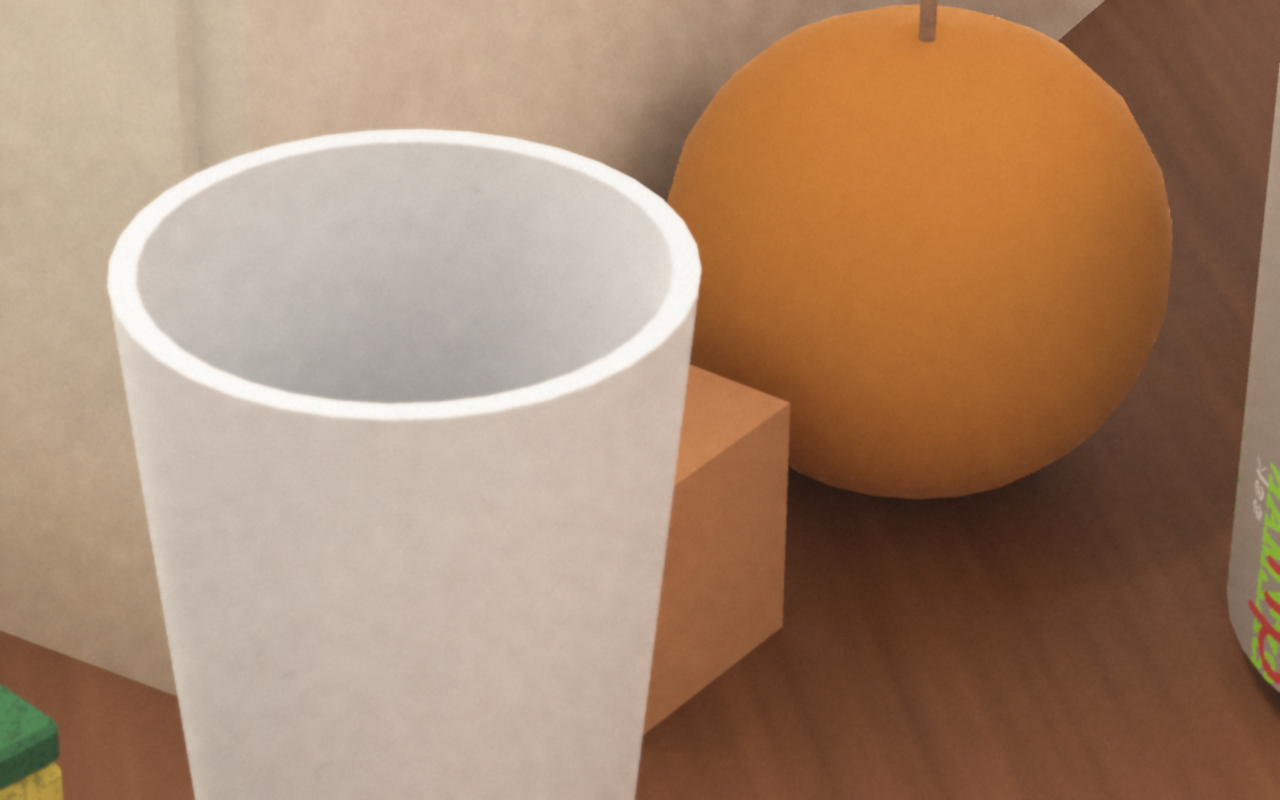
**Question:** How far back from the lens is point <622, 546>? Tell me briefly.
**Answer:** 18.3 in from the camera.

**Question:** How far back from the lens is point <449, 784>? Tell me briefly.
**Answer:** 18.5 in from the camera.

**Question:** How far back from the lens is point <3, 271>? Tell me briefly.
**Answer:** 22.2 in from the camera.

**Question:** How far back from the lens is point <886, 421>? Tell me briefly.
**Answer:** 23.6 in from the camera.

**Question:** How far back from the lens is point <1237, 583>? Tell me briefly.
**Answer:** 23.2 in from the camera.

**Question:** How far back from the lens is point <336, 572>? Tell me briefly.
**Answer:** 17.8 in from the camera.

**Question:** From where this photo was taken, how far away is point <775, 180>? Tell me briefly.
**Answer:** It's roughly 23.5 in from the lens.

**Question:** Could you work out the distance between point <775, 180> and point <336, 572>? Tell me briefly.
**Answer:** Around 6.3 in, point to point.

